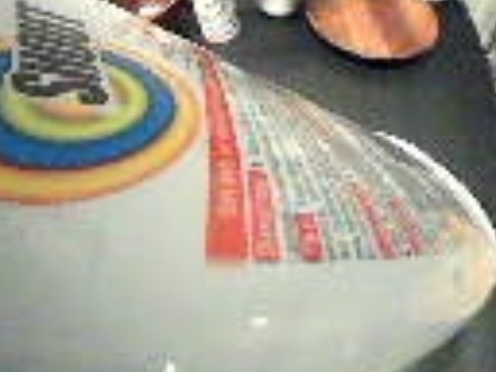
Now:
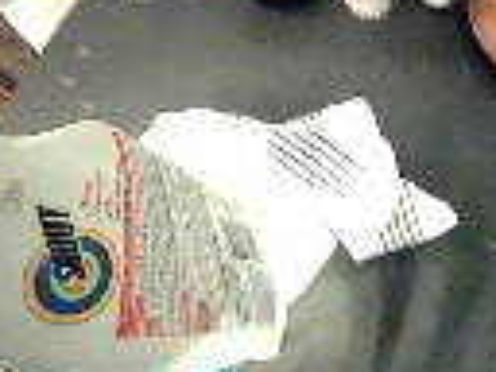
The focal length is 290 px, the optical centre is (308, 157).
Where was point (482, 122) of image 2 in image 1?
[334, 100]
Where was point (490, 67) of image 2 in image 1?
[339, 53]
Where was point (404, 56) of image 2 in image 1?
[254, 65]
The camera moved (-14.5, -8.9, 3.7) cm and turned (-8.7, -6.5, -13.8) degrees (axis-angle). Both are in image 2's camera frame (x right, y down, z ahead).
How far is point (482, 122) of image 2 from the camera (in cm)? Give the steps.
Same point in image 1: (334, 100)
Lens distortion: too large to triangulate
Depth by eye ≈ 41.0 cm
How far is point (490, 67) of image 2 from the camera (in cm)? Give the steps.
Same point in image 1: (339, 53)
Lens distortion: too large to triangulate
Depth by eye ≈ 44.2 cm
